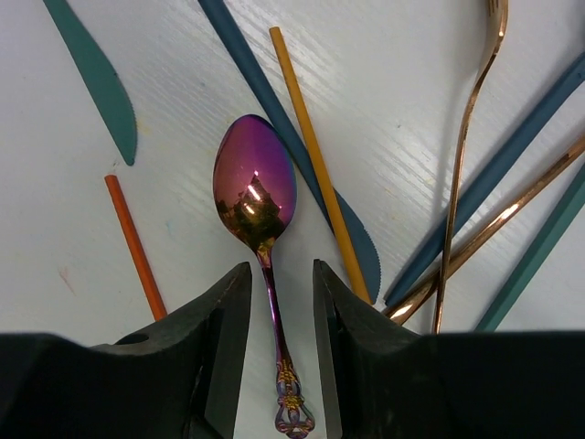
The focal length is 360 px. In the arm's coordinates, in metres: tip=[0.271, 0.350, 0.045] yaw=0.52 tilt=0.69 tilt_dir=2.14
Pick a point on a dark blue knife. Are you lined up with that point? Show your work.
Dark blue knife: at (292, 146)
Going straight down, the gripper lands at: (284, 259)
Error right in the picture ≈ 0.005 m
Error up in the picture ≈ 0.049 m
Picture right, in the arm's axes = (cos(yaw), sin(yaw)) = (cos(0.52), sin(0.52)) = (0.868, 0.497)
Picture up, in the arm's axes = (-sin(yaw), cos(yaw)) = (-0.497, 0.868)
Move = error right × picture right + error up × picture up = 0.005 × (0.868, 0.497) + 0.049 × (-0.497, 0.868) = (-0.020, 0.045) m
Goal = tip + move = (0.271, 0.350) + (-0.020, 0.045) = (0.251, 0.395) m
Distance to move = √((-0.020)² + 0.045²) = 0.049 m
Lined up (within 0.02 m)? 0.049 ≥ 0.02, so no
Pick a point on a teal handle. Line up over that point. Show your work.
Teal handle: at (539, 256)
Going straight down, the gripper lands at: (284, 259)
Error right in the picture ≈ 0.111 m
Error up in the picture ≈ 0.002 m
Picture right, in the arm's axes = (cos(yaw), sin(yaw)) = (cos(0.52), sin(0.52)) = (0.868, 0.497)
Picture up, in the arm's axes = (-sin(yaw), cos(yaw)) = (-0.497, 0.868)
Move = error right × picture right + error up × picture up = 0.111 × (0.868, 0.497) + 0.002 × (-0.497, 0.868) = (0.095, 0.057) m
Goal = tip + move = (0.271, 0.350) + (0.095, 0.057) = (0.366, 0.407) m
Distance to move = √(0.095² + 0.057²) = 0.111 m
Lined up before the move (within 0.02 m)? 0.111 ≥ 0.02, so no
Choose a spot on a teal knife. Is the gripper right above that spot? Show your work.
Teal knife: at (96, 78)
Going straight down, the gripper lands at: (284, 259)
Error right in the picture ≈ -0.076 m
Error up in the picture ≈ 0.079 m
Picture right, in the arm's axes = (cos(yaw), sin(yaw)) = (cos(0.52), sin(0.52)) = (0.868, 0.497)
Picture up, in the arm's axes = (-sin(yaw), cos(yaw)) = (-0.497, 0.868)
Move = error right × picture right + error up × picture up = -0.076 × (0.868, 0.497) + 0.079 × (-0.497, 0.868) = (-0.105, 0.031) m
Goal = tip + move = (0.271, 0.350) + (-0.105, 0.031) = (0.166, 0.381) m
Distance to move = √((-0.105)² + 0.031²) = 0.109 m
Lined up (within 0.02 m)? 0.109 ≥ 0.02, so no
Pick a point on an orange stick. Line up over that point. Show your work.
Orange stick: at (135, 247)
Going straight down, the gripper lands at: (284, 259)
Error right in the picture ≈ -0.068 m
Error up in the picture ≈ 0.007 m
Picture right, in the arm's axes = (cos(yaw), sin(yaw)) = (cos(0.52), sin(0.52)) = (0.868, 0.497)
Picture up, in the arm's axes = (-sin(yaw), cos(yaw)) = (-0.497, 0.868)
Move = error right × picture right + error up × picture up = -0.068 × (0.868, 0.497) + 0.007 × (-0.497, 0.868) = (-0.063, -0.028) m
Goal = tip + move = (0.271, 0.350) + (-0.063, -0.028) = (0.208, 0.322) m
Distance to move = √((-0.063)² + (-0.028)²) = 0.069 m
Lined up before the move (within 0.02 m)? 0.069 ≥ 0.02, so no
